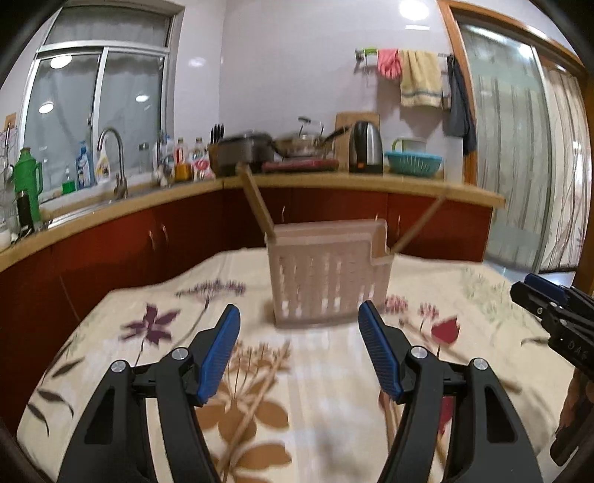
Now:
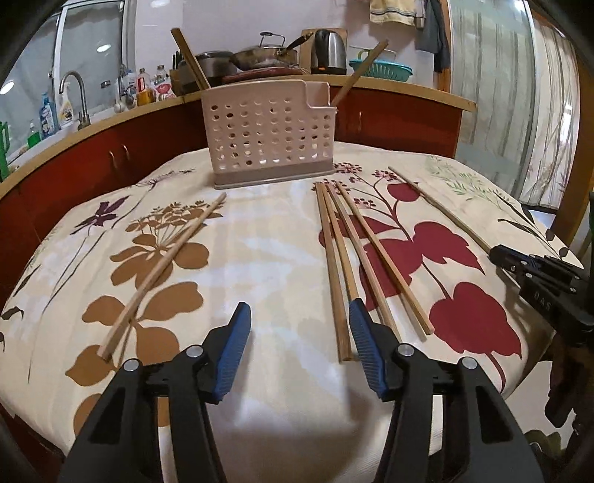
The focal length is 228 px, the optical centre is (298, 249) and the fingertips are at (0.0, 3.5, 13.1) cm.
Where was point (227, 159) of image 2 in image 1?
[291, 306]
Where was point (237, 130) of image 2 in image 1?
[302, 281]
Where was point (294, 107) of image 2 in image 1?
[358, 262]
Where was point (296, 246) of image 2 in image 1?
[361, 409]
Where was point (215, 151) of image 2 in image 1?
[279, 298]
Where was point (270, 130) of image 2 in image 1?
[333, 282]
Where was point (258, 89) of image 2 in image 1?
[326, 246]
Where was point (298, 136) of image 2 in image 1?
[358, 287]
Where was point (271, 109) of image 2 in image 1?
[336, 264]
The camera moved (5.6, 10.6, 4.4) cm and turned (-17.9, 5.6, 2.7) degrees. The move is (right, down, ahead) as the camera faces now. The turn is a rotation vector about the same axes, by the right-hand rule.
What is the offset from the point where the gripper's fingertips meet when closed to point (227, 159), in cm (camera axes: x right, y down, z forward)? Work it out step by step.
Same point in image 1: (291, 306)
Lens distortion: too large to triangulate
Estimated depth ≈ 28.6 cm
Right of the camera ≈ -9.7 cm
Down from the camera ≈ -12.5 cm
From the fingertips = (right, down, depth) − fingertips = (-9.7, -12.5, 28.6) − (0.0, 3.5, 13.1) = (-9.7, -16.0, 15.5) cm
Would closing now pinch that exact spot? no
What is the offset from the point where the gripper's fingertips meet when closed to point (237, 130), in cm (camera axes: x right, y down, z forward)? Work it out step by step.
Same point in image 1: (302, 281)
Lens distortion: too large to triangulate
Estimated depth ≈ 26.2 cm
Right of the camera ≈ -8.0 cm
Down from the camera ≈ -15.7 cm
From the fingertips = (right, down, depth) − fingertips = (-8.0, -15.7, 26.2) − (0.0, 3.5, 13.1) = (-8.0, -19.2, 13.1) cm
Would closing now pinch that exact spot? no
